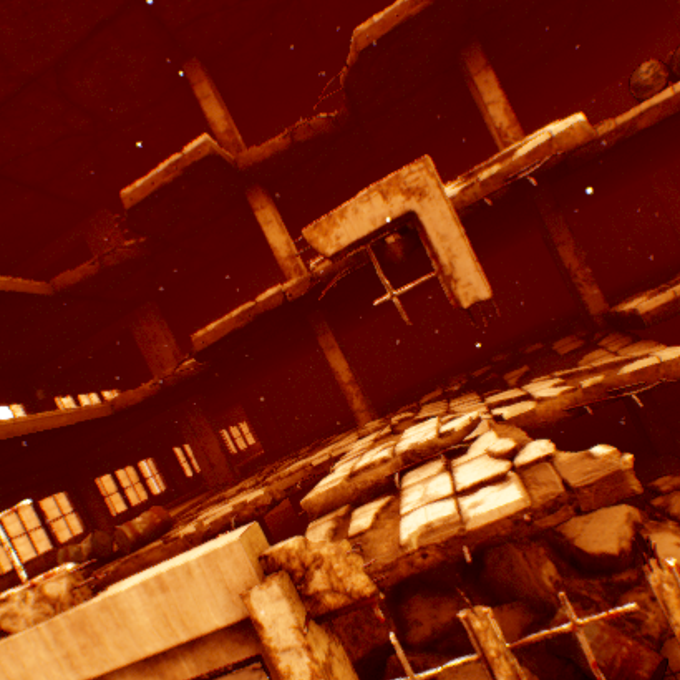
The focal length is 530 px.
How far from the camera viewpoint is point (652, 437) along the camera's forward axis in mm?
10287

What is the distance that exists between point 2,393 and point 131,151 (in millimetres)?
7964

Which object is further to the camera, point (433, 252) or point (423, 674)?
point (433, 252)

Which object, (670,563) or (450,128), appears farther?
(450,128)

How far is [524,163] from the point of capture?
741cm

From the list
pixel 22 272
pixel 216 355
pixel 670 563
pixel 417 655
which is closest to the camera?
pixel 670 563

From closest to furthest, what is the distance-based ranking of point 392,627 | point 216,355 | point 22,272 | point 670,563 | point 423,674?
point 670,563 < point 423,674 < point 392,627 < point 216,355 < point 22,272

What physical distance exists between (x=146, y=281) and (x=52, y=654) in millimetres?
10522

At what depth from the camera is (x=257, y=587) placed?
4245mm

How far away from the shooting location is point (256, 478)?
12417mm

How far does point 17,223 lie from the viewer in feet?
46.9

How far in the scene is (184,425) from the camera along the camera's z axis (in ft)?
49.9

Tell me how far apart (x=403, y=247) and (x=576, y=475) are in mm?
3401

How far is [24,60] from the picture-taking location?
398 inches

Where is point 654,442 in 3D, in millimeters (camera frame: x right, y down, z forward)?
(6052, 2030, 10283)

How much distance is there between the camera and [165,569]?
451cm

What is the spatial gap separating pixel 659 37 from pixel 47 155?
16.2 m

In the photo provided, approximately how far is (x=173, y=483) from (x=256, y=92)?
46.9 ft

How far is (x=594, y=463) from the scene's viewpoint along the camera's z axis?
4.11 meters

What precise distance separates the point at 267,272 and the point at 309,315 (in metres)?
7.36

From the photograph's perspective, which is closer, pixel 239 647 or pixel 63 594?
pixel 239 647

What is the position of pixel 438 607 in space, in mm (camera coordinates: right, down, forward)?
(1276, 3484, 6510)

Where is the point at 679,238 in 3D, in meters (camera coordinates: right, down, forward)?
(10.45, -2.99, 17.36)
